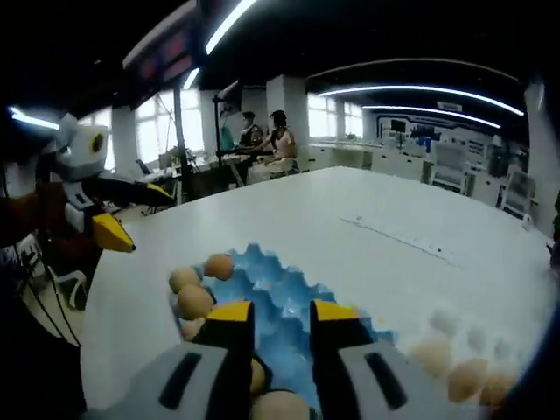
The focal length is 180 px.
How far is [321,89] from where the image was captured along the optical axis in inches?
180.95

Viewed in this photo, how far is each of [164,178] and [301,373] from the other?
689 mm

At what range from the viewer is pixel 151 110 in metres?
2.83

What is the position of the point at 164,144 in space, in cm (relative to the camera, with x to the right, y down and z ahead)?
(-265.2, -161.1, 326.0)

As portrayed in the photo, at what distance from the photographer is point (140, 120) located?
108.28 inches

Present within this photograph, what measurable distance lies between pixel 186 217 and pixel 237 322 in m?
0.47

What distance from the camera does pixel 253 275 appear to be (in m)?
0.22

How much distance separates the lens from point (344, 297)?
20.2cm

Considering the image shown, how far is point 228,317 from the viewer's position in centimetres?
8.2

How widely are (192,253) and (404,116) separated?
7.31 m

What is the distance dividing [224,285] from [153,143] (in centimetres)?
439.4

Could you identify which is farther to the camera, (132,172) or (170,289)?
(132,172)

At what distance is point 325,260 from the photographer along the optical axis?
273 mm

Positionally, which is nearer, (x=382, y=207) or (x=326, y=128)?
(x=382, y=207)

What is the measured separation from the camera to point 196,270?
217 mm

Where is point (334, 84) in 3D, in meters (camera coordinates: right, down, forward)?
(1.503, -3.813, 4.128)

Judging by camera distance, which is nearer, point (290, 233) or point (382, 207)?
point (290, 233)

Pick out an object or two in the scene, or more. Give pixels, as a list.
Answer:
- eggs (464,376)
